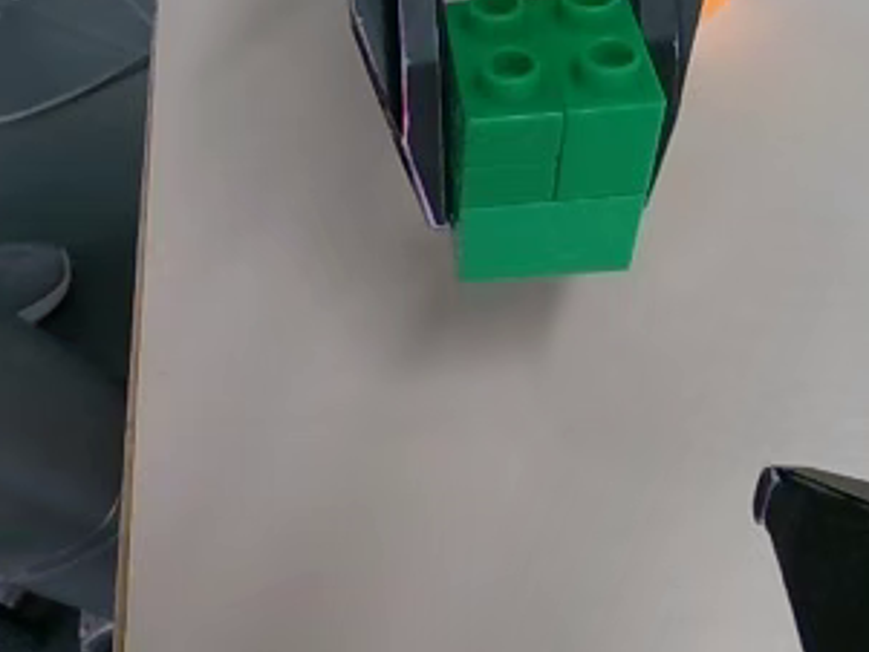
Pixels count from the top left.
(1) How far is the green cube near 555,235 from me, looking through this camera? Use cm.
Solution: 19.7 centimetres
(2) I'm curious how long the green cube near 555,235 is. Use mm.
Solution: 30 millimetres
